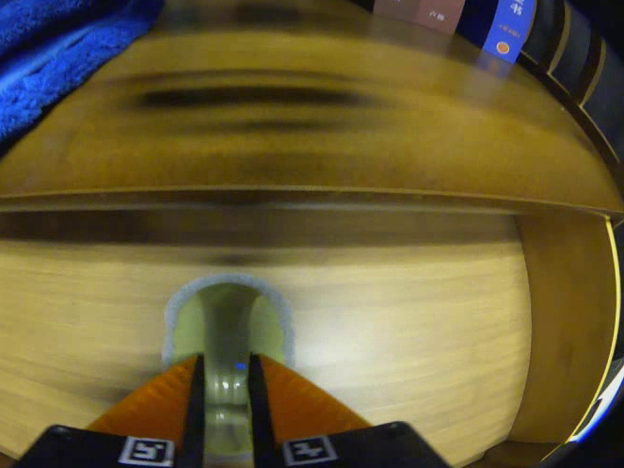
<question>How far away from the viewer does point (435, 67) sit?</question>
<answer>Around 13.5 cm</answer>
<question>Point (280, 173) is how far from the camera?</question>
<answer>Around 8.3 cm</answer>
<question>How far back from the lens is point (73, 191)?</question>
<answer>Around 6.9 cm</answer>
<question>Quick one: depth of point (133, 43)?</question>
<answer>Around 11.2 cm</answer>
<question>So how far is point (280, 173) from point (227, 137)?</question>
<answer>Around 2.2 cm</answer>
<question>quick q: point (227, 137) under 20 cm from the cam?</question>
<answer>Yes</answer>
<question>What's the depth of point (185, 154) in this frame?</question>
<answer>Around 8.1 cm</answer>
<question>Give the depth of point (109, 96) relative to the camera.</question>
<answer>Around 9.0 cm</answer>
